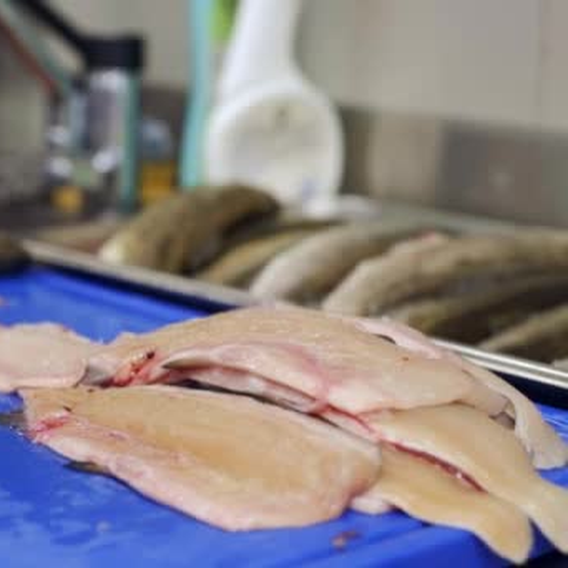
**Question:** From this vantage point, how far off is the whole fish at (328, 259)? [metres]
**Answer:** Its depth is about 1.606 m.

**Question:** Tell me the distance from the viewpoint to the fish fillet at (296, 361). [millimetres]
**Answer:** About 1221 mm.

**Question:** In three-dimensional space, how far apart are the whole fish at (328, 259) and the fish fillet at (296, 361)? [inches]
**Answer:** Estimated: 15.6 in.

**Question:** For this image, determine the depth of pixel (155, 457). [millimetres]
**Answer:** Close to 1191 mm.

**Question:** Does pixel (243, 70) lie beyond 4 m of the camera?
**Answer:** no

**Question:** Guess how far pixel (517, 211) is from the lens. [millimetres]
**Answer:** Around 1773 mm.

